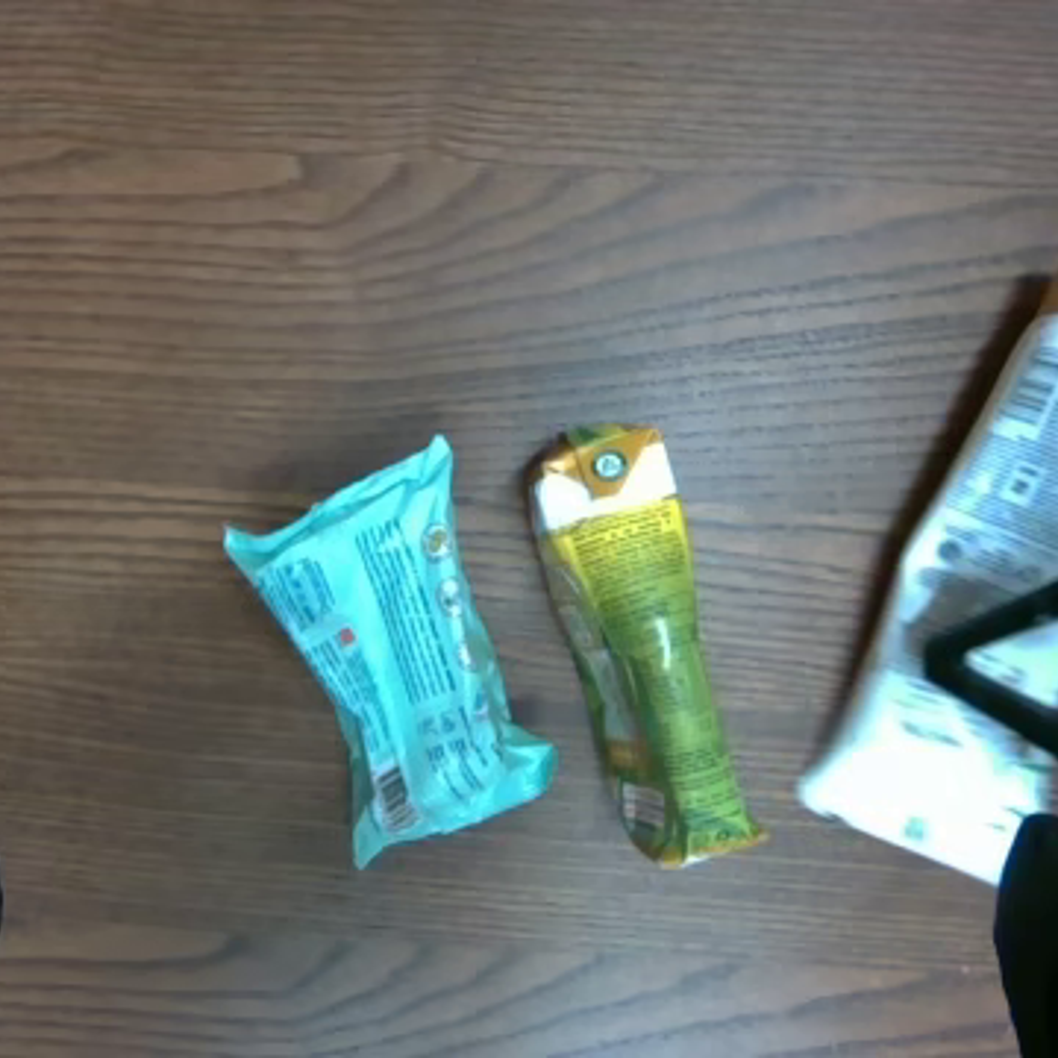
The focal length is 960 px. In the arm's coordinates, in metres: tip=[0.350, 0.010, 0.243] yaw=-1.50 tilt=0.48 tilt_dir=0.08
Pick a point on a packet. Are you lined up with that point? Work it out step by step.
Packet: at (354, 574)
Going straight down, the gripper lands at: (482, 649)
Offset right in the picture: about -0.042 m
Offset up in the picture: about 0.025 m
Picture right, in the arm's axes = (cos(yaw), sin(yaw)) = (cos(-1.50), sin(-1.50)) = (0.071, -0.997)
Picture up, in the arm's axes = (-sin(yaw), cos(yaw)) = (0.997, 0.071)
Move = offset right * picture right + offset up * picture up = -0.042 * (0.071, -0.997) + 0.025 * (0.997, 0.071) = (0.022, 0.044) m
Goal = tip + move = (0.350, 0.010) + (0.022, 0.044) = (0.372, 0.054) m
Distance to move = sqrt(0.022^2 + 0.044^2) = 0.049 m
Lined up (within 0.02 m)? 0.049 >= 0.02, so no
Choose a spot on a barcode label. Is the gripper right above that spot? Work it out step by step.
Barcode label: at (1027, 401)
Going straight down, the gripper lands at: (482, 649)
Offset right in the picture: about 0.177 m
Offset up in the picture: about 0.082 m
Picture right, in the arm's axes = (cos(yaw), sin(yaw)) = (cos(-1.50), sin(-1.50)) = (0.071, -0.997)
Picture up, in the arm's axes = (-sin(yaw), cos(yaw)) = (0.997, 0.071)
Move = offset right * picture right + offset up * picture up = 0.177 * (0.071, -0.997) + 0.082 * (0.997, 0.071) = (0.094, -0.171) m
Goal = tip + move = (0.350, 0.010) + (0.094, -0.171) = (0.444, -0.161) m
Distance to move = sqrt(0.094^2 + (-0.171)^2) = 0.195 m
Lined up (within 0.02 m)? 0.195 >= 0.02, so no
